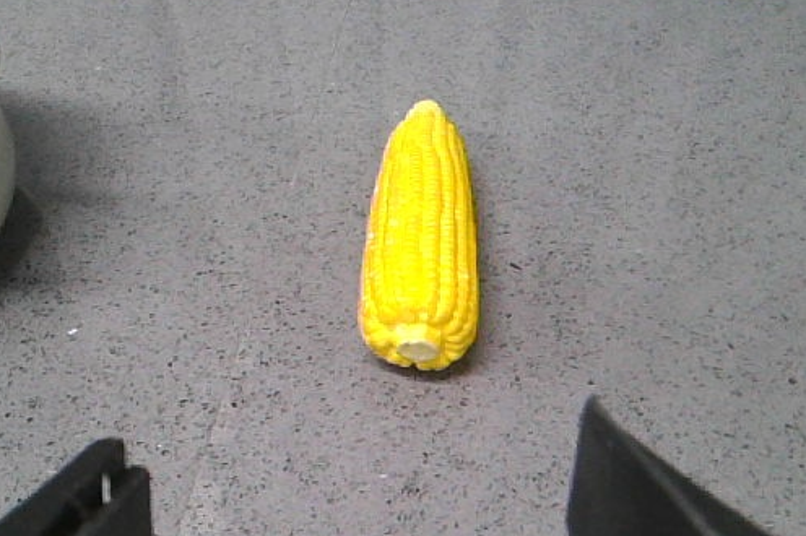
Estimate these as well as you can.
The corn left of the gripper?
No.

